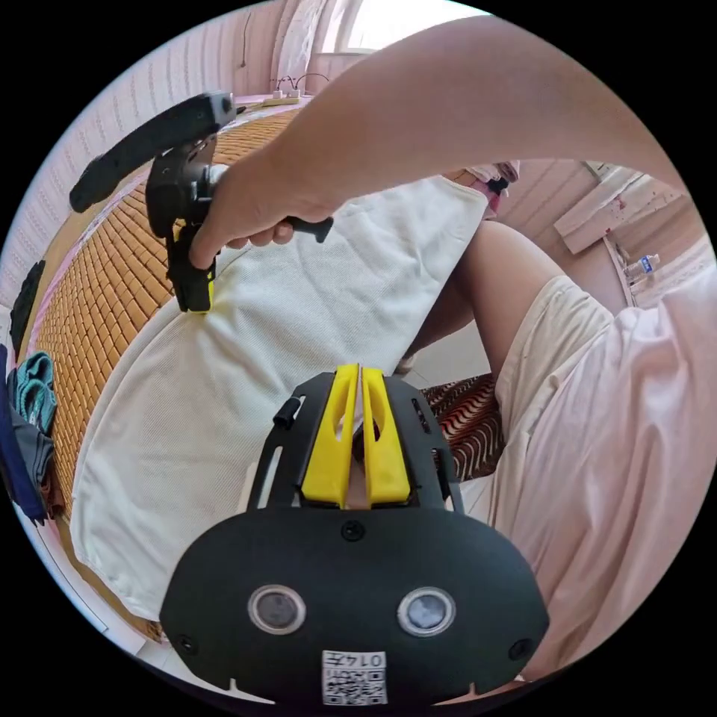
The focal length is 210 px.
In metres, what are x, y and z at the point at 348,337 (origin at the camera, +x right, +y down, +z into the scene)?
(-0.016, -0.034, 0.250)

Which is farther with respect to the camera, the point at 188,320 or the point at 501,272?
the point at 501,272

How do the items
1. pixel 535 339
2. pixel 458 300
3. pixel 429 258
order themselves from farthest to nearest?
pixel 458 300 > pixel 429 258 > pixel 535 339

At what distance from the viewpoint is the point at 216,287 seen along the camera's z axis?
0.749ft

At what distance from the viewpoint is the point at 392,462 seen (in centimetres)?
7.0

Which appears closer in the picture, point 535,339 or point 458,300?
point 535,339

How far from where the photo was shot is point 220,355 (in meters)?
0.22

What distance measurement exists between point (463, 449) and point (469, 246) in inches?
15.08

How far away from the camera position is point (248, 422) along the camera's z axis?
0.683 ft

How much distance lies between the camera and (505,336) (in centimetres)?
29.5

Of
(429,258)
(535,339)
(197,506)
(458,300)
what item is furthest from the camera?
(458,300)

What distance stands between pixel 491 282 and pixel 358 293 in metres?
0.25

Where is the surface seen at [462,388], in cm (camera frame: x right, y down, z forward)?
(26.2, 5.8, 50.5)

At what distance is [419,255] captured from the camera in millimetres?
301

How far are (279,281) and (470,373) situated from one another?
991 millimetres

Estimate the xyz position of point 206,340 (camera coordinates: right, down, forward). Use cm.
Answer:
(-18.9, -3.1, 21.5)

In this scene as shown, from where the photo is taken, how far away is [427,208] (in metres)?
0.33

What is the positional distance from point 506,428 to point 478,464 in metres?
0.07

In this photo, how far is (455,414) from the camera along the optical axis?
400mm

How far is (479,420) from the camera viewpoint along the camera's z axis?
0.32 meters

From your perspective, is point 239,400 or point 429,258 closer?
point 239,400

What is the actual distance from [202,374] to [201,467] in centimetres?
11.1

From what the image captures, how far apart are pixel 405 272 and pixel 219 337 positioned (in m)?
0.27
